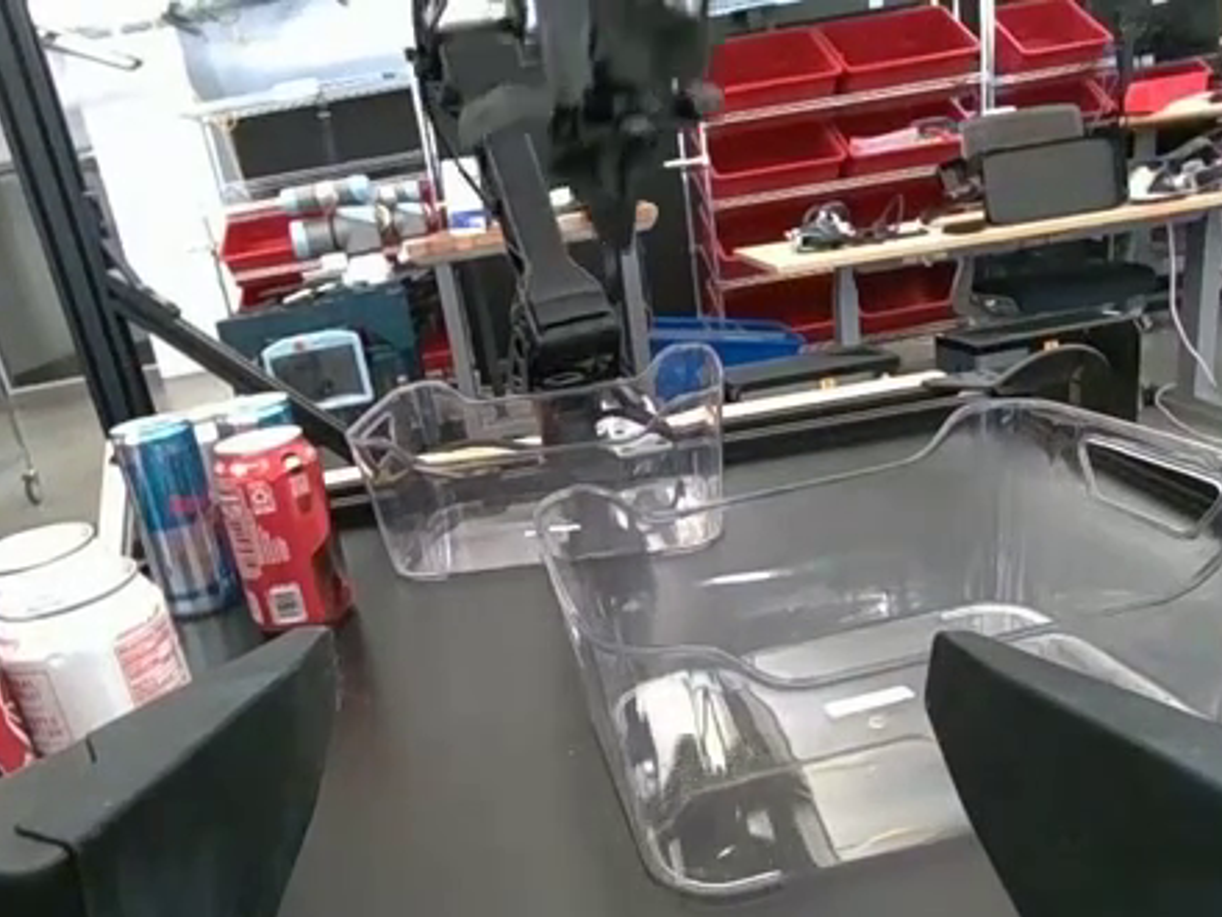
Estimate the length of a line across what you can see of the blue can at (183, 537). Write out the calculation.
True span ≈ 14.0 cm
Opposite edges: (147, 419), (207, 612)
Span in pixels = √((207 - 147)² + (612 - 419)²) = 202 px
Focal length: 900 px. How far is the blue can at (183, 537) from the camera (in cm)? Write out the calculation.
Depth = focal length × true span / span in pixels = 900 × 14.0 / 202 = 62.4 cm
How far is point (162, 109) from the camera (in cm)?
408.7
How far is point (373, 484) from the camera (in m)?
0.609
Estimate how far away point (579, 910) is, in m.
0.320
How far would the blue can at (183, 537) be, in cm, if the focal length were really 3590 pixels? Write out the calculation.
Depth = focal length × true span / span in pixels = 3590 × 14.0 / 202 = 248.8 cm
